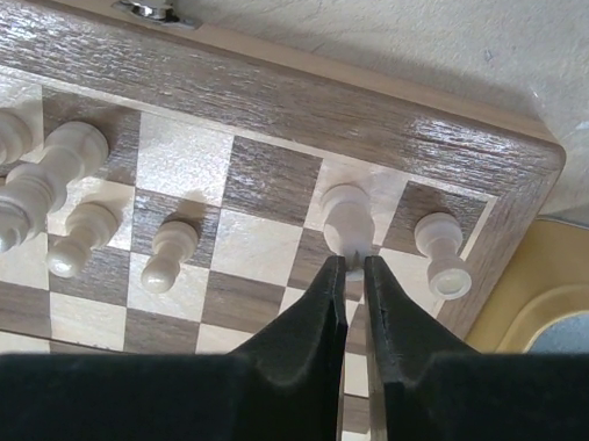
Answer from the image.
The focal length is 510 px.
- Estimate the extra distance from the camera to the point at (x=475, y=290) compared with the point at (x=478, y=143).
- ~35 mm
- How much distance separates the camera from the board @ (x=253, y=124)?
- ~169 mm
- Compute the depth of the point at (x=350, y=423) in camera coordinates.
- ~253 mm
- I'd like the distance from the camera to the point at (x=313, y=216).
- ~187 mm
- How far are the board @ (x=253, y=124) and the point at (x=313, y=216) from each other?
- ~40 mm
